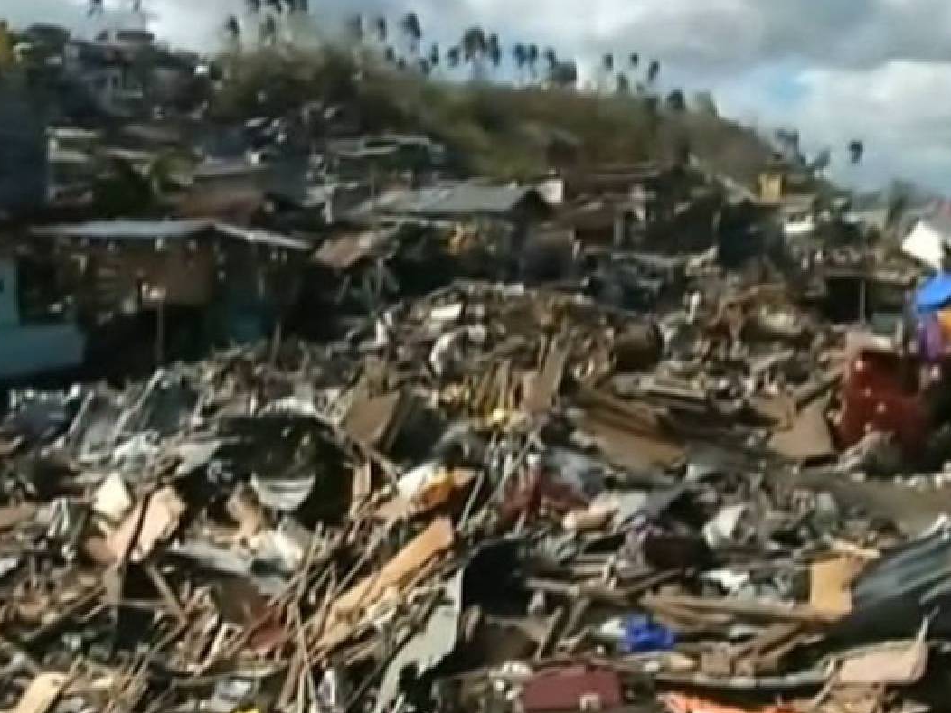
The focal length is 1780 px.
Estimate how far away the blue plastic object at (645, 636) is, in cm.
908.6
